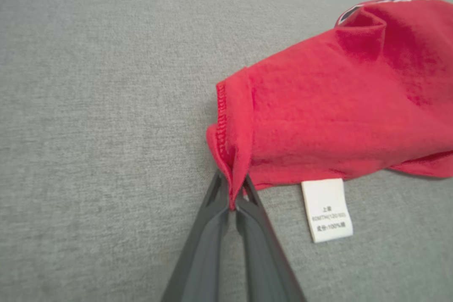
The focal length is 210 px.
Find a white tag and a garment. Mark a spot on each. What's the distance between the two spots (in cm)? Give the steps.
White tag: pixel (330, 220), depth ≈ 11.3 cm
Garment: pixel (377, 98), depth ≈ 12.4 cm
Difference across the image ≈ 7.9 cm
Depth difference = 12.4 − 11.3 = 1.1 cm
Straight-line distance = √(difference across the image² + depth difference²) = √(7.9² + 1.1²) = 8.0 cm
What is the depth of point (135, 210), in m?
0.093
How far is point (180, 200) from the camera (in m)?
0.100
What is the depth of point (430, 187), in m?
0.152
